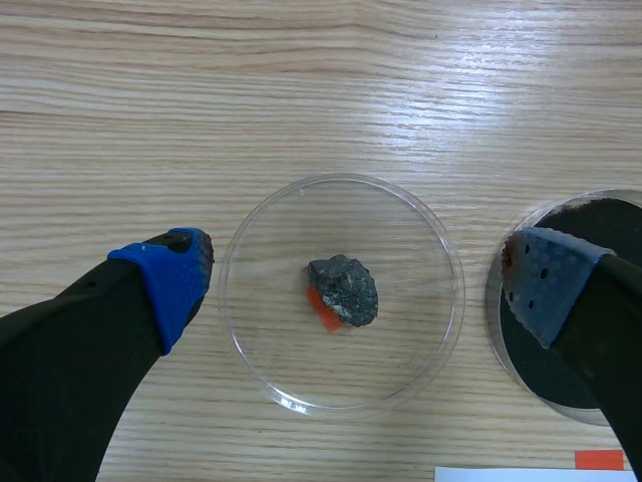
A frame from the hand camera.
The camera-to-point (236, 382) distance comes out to 156 mm.
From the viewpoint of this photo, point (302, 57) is 158 mm away.
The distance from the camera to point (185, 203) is 157 mm.
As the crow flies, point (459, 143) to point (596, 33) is 72 mm.
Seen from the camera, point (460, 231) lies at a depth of 158 mm.
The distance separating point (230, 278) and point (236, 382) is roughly 41 mm.
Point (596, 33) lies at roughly 160 mm from the camera.
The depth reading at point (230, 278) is 156 mm.
